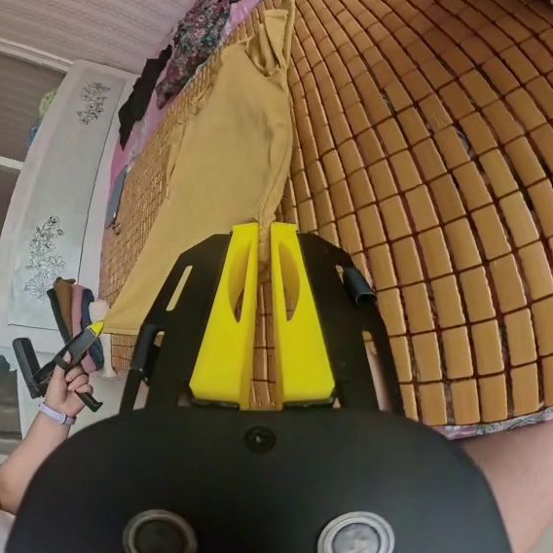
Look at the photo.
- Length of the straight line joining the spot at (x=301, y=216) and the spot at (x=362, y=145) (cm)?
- 9.1 centimeters
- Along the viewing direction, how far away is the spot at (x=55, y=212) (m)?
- 0.951 meters
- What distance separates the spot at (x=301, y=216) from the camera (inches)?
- 10.5 inches
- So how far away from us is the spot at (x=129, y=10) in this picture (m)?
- 0.885 meters
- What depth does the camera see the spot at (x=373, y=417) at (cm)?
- 5.4 centimeters
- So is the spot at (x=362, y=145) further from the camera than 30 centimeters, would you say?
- no
